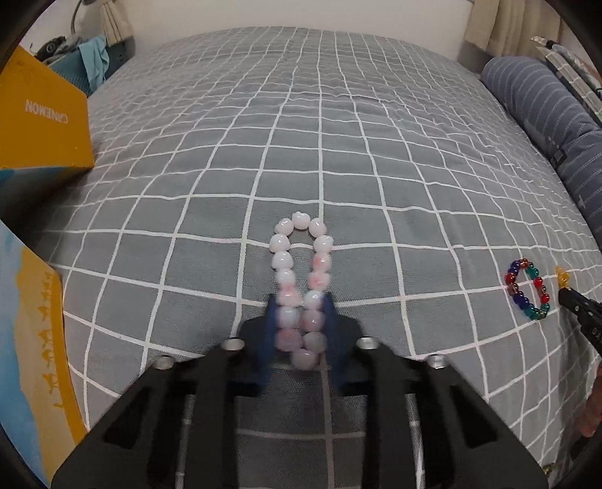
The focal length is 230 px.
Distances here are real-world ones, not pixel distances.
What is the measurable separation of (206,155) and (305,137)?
0.327 feet

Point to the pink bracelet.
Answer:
(301, 278)

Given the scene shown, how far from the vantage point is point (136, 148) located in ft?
0.706

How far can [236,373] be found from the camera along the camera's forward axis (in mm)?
66

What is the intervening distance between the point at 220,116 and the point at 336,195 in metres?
0.198

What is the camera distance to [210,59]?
17.95 inches

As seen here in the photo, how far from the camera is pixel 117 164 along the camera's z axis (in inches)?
7.83

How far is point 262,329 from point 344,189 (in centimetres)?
12.6

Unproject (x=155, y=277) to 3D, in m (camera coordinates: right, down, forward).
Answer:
(-0.089, 0.019, 0.123)

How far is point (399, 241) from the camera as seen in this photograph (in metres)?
0.148

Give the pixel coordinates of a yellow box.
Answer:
(41, 120)

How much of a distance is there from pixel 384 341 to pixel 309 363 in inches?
1.65

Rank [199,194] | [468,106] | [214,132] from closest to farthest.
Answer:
[199,194], [214,132], [468,106]

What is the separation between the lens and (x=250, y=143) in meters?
0.207

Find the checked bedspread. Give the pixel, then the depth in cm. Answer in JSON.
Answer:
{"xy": [339, 151], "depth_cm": 20.7}

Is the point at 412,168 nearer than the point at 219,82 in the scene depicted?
Yes

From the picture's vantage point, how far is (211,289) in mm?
122

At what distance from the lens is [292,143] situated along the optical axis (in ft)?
0.686

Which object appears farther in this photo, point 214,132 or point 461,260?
point 214,132

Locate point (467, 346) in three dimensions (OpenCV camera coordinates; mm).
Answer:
(103, 61, 105)
